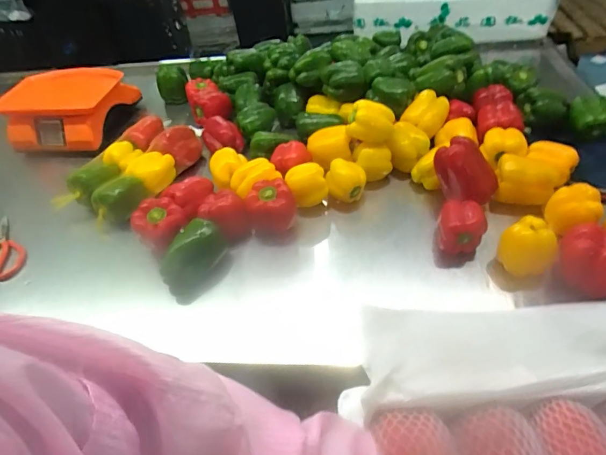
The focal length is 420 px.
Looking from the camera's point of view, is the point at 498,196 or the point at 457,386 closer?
the point at 457,386

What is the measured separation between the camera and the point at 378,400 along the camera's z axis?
0.482 m

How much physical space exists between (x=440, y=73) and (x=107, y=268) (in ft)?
2.653

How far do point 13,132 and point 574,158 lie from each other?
4.090ft

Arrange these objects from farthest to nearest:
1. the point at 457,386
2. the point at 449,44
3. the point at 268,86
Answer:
1. the point at 268,86
2. the point at 449,44
3. the point at 457,386

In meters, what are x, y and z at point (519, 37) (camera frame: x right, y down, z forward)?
(0.636, -0.557, 1.239)

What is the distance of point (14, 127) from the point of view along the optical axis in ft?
3.385

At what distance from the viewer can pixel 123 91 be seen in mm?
1109

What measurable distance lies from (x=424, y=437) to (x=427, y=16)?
125.8 cm

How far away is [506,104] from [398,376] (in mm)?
645

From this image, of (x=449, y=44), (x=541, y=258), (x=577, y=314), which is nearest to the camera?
(x=577, y=314)

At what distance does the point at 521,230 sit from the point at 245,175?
0.496 m

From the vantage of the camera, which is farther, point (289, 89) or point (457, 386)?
point (289, 89)

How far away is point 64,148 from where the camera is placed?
1038 millimetres

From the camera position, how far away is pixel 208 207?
0.778 meters

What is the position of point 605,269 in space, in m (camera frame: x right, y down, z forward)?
(0.419, 0.058, 0.586)

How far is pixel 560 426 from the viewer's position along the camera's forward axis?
452 mm

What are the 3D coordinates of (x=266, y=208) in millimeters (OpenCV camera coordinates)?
(-65, -34, 760)

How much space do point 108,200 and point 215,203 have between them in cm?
21.8

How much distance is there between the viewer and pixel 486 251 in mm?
725

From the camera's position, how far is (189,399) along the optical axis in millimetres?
266

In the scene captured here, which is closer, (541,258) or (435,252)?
(541,258)

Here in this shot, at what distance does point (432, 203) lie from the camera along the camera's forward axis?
0.824 m
